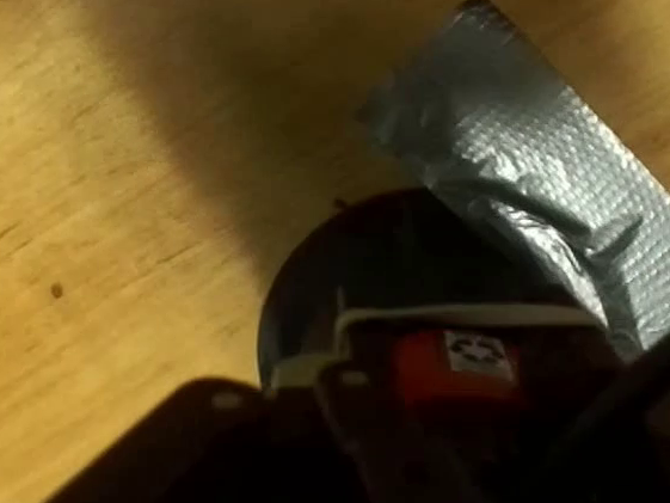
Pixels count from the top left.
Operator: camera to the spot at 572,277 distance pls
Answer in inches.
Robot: 10.4
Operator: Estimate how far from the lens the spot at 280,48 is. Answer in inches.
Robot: 9.7
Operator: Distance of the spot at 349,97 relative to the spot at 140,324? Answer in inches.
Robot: 3.8
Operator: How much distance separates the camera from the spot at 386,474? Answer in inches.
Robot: 3.9
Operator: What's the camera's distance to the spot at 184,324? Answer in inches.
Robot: 10.8
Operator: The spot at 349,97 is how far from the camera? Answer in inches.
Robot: 9.9
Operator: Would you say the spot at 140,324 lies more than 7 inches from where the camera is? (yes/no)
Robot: yes
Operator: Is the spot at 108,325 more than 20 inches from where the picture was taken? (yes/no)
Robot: no
